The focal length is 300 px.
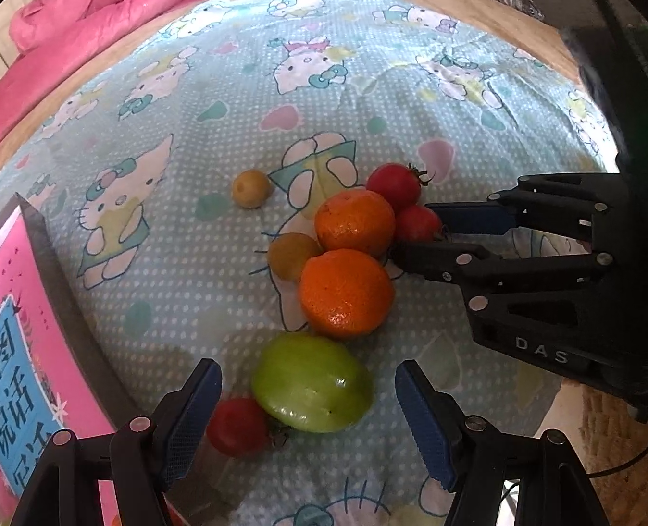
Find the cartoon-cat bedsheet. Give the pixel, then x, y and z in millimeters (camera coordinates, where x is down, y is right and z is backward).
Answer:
(317, 77), at (-168, -4, -231)

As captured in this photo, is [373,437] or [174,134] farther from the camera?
[174,134]

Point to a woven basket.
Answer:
(625,438)

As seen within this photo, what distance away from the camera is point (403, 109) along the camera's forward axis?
20.9 cm

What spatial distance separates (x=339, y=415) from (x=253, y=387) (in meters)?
0.038

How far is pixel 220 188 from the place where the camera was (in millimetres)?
181

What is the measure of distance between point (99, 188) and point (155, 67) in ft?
0.667

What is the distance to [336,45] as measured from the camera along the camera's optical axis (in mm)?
260

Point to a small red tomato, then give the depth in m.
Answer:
(238, 426), 0.109 m

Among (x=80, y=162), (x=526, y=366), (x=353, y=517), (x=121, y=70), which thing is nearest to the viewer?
(x=353, y=517)

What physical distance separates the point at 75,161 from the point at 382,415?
0.332m

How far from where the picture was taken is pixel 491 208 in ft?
0.449

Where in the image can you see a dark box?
[53, 265]

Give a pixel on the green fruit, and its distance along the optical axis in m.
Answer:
(312, 382), 0.108 m

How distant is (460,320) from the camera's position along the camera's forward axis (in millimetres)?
141

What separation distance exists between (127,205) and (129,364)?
0.112m

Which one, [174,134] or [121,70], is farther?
[121,70]

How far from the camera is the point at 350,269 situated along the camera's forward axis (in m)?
0.127

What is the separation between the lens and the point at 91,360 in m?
0.113

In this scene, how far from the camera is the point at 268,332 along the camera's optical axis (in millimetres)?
144

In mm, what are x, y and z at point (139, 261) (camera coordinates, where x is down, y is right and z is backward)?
(-3, -112, -156)

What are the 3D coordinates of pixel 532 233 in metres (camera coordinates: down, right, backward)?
(-0.022, 0.133, -0.154)
